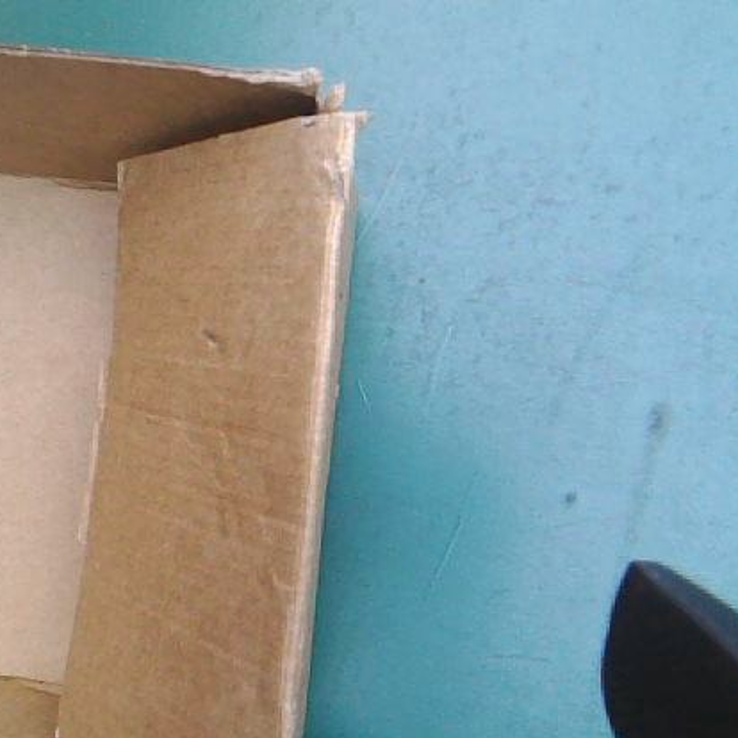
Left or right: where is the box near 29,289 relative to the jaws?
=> Left
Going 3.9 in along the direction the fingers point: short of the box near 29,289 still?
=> Yes
